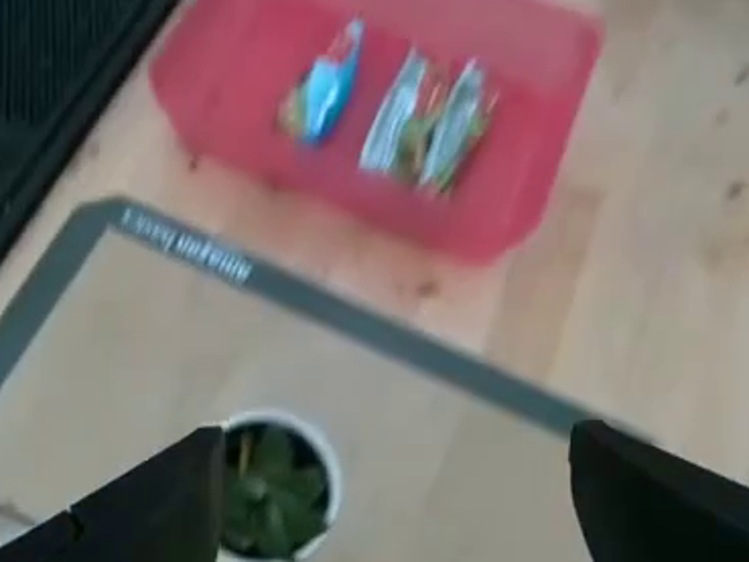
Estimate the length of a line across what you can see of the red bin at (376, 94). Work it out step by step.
Real size ≈ 26.2 cm
Edges: (194, 6), (561, 155)
Size in the image = √((561 - 194)² + (155 - 6)²) = 396 px
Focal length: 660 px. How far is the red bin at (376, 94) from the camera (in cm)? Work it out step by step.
Distance = focal length · real size / size in the image = 660 · 26.2 / 396 = 43.7 cm
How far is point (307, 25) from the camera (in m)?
0.500
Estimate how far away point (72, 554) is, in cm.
6.4
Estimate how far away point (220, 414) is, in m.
0.391
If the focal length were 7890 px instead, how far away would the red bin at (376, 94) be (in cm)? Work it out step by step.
Distance = focal length · real size / size in the image = 7890 · 26.2 / 396 = 522.0 cm
